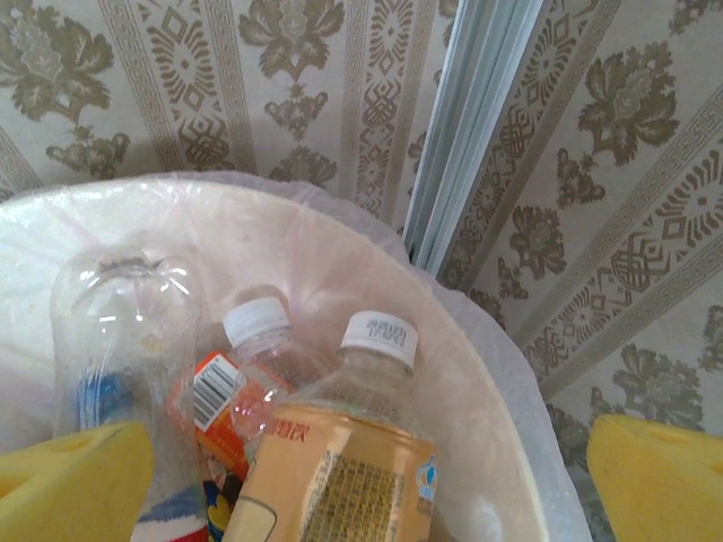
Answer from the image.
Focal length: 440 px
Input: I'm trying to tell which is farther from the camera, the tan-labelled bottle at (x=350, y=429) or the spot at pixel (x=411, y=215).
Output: The spot at pixel (x=411, y=215).
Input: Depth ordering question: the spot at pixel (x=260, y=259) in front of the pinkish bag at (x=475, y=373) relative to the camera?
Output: No.
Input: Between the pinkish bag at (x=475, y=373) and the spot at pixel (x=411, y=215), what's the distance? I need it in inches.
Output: About 13.8 inches.
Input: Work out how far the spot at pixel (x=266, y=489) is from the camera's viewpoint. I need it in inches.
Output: About 5.2 inches.
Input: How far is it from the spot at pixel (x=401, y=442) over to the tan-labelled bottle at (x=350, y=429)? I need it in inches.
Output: About 0.6 inches.
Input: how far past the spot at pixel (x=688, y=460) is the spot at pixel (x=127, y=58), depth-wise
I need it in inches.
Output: About 7.1 inches.
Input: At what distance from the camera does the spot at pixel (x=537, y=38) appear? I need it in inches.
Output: About 12.0 inches.
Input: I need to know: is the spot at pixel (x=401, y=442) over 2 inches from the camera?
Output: Yes.
